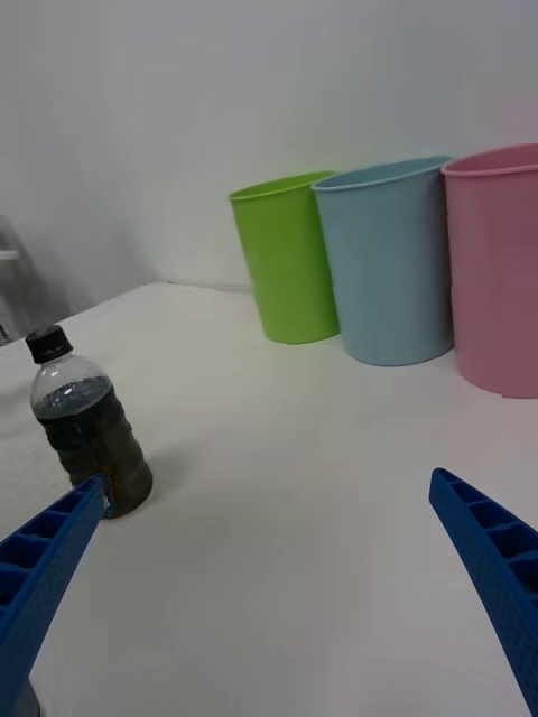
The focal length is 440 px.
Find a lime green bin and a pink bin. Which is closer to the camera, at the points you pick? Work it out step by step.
Lime green bin: at (283, 244), depth ~ 58.0 cm
Pink bin: at (492, 210), depth ~ 36.8 cm
Compare the depths: 36.8 < 58.0
Closer: pink bin
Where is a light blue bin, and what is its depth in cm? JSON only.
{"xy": [387, 244], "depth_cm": 46.7}
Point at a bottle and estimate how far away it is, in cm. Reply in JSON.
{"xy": [79, 409], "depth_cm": 36.2}
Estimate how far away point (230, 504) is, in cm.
39.6
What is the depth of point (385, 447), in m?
0.418
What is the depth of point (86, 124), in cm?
104.8
